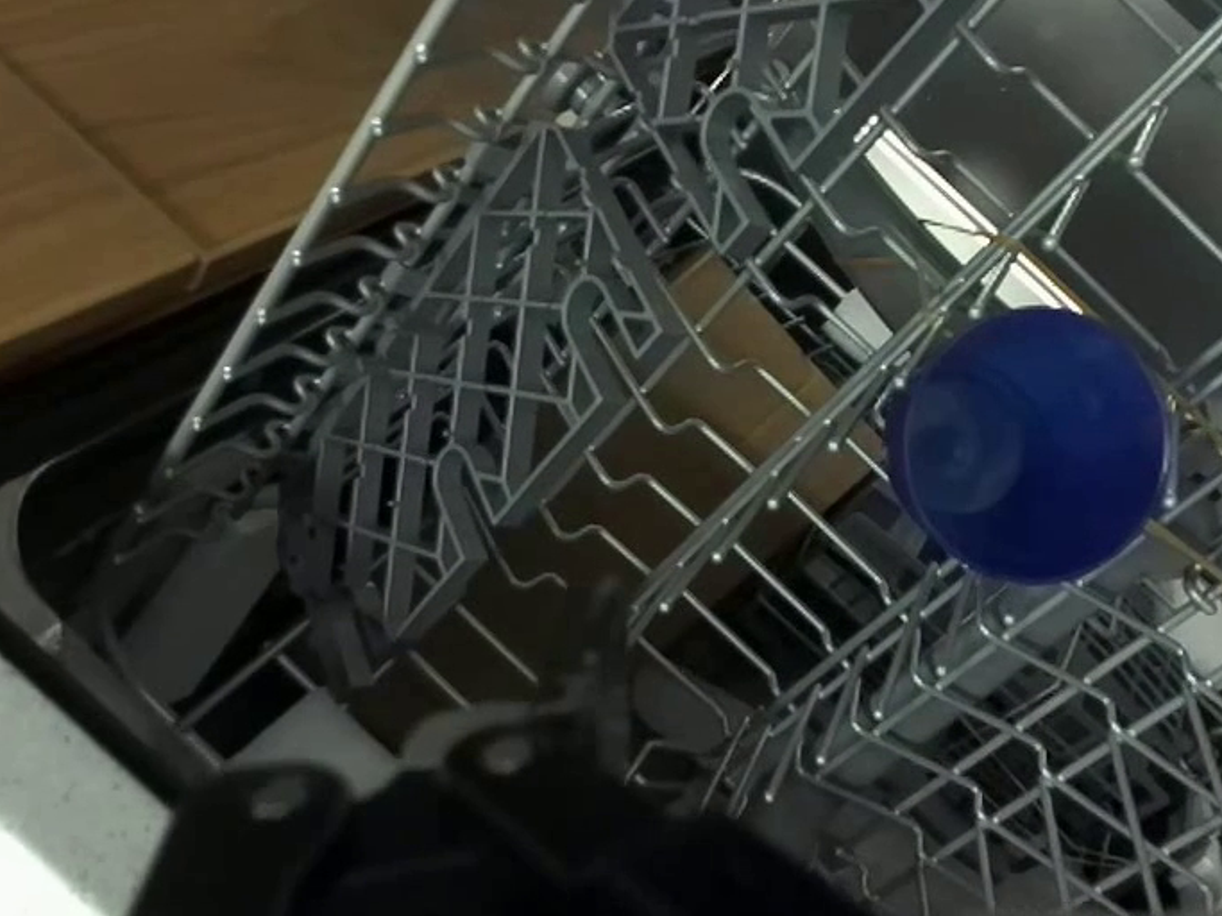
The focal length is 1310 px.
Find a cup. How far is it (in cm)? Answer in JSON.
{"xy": [1027, 444], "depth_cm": 37.7}
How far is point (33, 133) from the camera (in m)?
0.43
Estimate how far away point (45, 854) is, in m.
0.28
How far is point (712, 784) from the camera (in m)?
0.54
